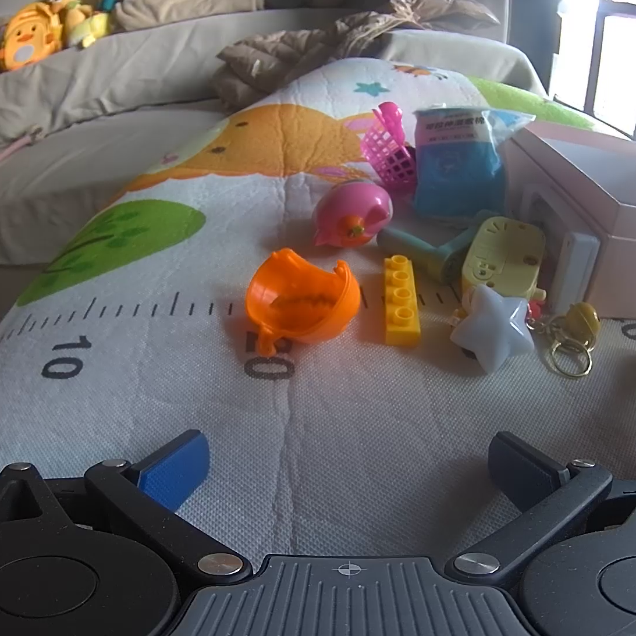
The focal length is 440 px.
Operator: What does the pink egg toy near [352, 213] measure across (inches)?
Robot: 1.8 inches.
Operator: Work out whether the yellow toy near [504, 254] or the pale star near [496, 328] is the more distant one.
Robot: The yellow toy.
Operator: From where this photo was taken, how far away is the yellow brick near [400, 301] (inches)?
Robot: 8.1 inches.
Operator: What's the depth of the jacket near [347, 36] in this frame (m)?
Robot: 0.660 metres.
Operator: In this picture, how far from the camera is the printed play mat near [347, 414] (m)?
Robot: 0.169 metres.
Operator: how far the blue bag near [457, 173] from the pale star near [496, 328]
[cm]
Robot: 14.6 centimetres.
